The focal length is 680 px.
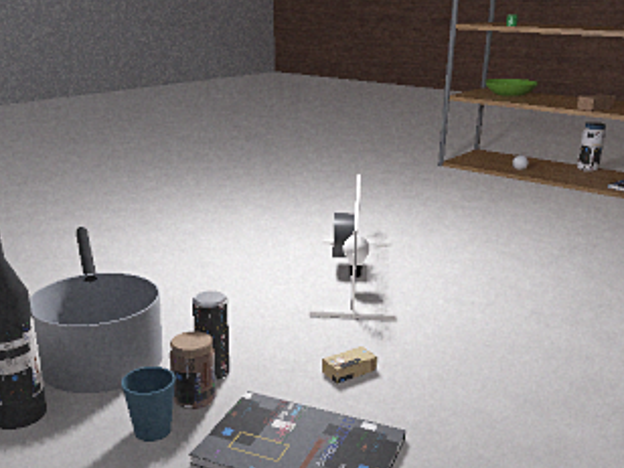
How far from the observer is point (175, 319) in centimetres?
124.2

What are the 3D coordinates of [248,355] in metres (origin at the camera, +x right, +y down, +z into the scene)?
(-0.107, 0.205, 1.120)

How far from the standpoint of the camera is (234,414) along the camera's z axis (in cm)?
93.5

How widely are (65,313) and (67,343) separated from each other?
6.78 inches

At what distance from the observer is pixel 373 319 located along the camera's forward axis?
1.252m

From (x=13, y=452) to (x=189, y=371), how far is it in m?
0.249

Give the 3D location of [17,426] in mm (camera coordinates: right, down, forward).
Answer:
(-407, 267, 916)

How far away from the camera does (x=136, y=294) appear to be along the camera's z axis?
45.27 inches

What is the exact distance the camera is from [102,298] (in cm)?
116.1

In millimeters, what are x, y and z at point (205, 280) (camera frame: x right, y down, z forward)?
(-224, 101, 1413)

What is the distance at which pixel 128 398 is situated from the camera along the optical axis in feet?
2.858

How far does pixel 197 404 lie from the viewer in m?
0.962

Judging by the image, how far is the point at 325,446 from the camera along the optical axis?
34.27 inches

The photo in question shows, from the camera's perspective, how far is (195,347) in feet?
3.090
